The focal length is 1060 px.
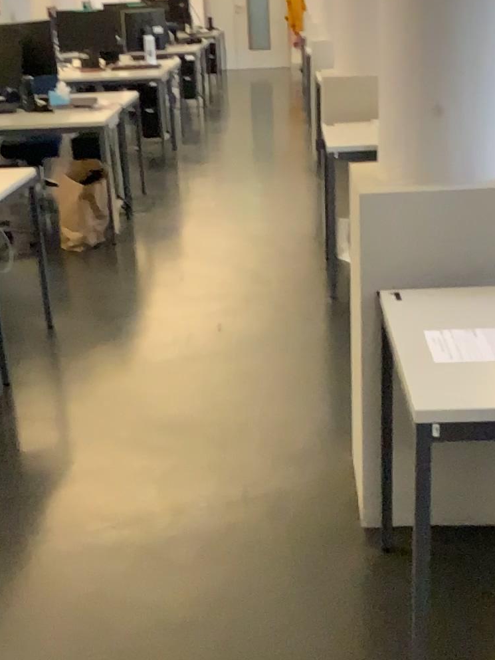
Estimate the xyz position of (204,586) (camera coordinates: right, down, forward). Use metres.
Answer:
(-0.11, 0.68, 2.75)

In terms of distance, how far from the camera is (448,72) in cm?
265

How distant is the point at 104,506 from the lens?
3.22m

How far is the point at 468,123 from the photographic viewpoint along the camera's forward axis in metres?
2.71

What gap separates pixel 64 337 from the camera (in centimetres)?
485

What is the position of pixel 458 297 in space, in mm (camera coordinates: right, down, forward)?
(509, -78, 2556)

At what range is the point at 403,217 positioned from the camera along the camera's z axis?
2728mm

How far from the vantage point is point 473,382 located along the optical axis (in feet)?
6.81

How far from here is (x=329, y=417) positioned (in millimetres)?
3814

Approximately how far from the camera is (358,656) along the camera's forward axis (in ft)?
7.97

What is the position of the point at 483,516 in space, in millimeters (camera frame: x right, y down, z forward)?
(651, 515, 2885)

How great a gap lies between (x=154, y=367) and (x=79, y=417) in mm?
566

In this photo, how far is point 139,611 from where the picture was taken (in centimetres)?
265
